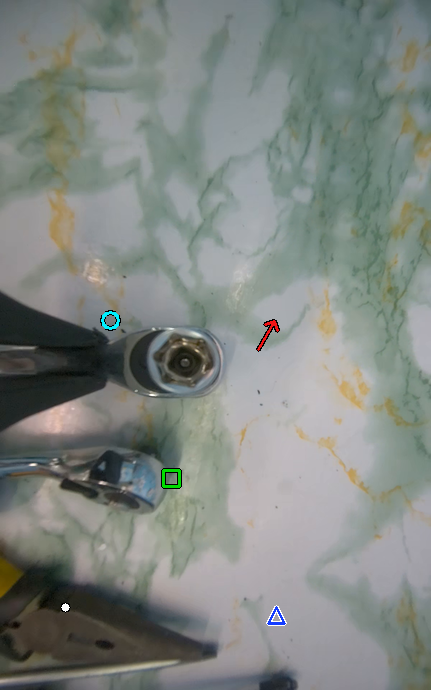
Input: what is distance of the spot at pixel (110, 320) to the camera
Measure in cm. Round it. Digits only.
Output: 11
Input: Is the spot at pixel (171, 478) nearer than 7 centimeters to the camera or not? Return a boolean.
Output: False
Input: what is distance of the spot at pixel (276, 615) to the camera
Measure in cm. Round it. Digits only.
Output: 11
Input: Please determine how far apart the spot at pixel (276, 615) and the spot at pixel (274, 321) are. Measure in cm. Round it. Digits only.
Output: 13
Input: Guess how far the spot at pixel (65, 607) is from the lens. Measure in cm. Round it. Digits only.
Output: 10
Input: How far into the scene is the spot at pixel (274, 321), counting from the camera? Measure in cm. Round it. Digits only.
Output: 11
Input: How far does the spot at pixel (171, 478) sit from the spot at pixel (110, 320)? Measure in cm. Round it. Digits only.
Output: 8
